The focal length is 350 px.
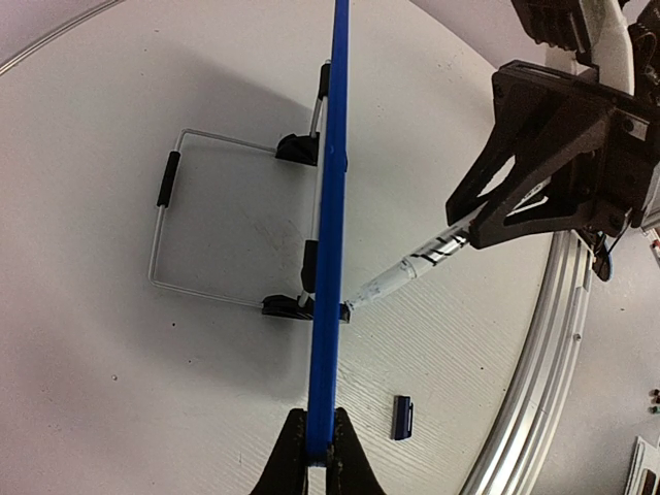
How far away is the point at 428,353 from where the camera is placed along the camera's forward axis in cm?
32.1

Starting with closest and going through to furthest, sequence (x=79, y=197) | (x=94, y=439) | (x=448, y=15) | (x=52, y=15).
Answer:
(x=94, y=439) → (x=79, y=197) → (x=52, y=15) → (x=448, y=15)

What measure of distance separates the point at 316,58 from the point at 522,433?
0.526m

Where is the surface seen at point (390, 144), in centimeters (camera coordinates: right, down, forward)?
(8.2, -11.4, 40.2)

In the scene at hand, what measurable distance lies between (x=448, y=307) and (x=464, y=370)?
0.069 meters

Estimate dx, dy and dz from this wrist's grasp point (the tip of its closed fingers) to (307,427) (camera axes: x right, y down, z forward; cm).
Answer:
(-0.3, -1.1, -2.5)

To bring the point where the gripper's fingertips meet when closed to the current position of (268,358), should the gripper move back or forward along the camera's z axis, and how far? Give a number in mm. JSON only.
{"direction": "forward", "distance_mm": 182}

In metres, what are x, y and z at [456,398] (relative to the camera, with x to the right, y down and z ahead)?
(0.137, 0.159, 0.313)

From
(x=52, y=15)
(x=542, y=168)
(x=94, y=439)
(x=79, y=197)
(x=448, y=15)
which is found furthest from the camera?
(x=448, y=15)

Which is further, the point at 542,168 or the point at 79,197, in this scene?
the point at 79,197

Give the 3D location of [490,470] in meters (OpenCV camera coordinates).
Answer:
(0.178, 0.242, 0.286)

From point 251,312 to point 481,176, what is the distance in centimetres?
21.2

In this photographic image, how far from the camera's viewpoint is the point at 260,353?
10.82 inches

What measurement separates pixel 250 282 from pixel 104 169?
0.580 feet

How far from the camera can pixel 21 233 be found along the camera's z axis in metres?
0.238

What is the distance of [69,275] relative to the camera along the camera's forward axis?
24.4 cm

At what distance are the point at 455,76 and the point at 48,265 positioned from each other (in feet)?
2.003

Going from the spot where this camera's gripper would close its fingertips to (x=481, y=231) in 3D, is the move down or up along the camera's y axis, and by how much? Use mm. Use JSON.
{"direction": "up", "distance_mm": 56}

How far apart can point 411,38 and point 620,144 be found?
19.59 inches

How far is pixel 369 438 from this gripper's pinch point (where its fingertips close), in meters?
0.223

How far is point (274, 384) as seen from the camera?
26.9 cm

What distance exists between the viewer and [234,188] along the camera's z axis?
12.59 inches

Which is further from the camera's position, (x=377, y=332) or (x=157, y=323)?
(x=377, y=332)

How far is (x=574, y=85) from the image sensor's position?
127mm

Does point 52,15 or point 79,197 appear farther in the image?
point 52,15

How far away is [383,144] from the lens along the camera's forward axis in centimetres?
39.8

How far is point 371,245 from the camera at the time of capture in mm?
344
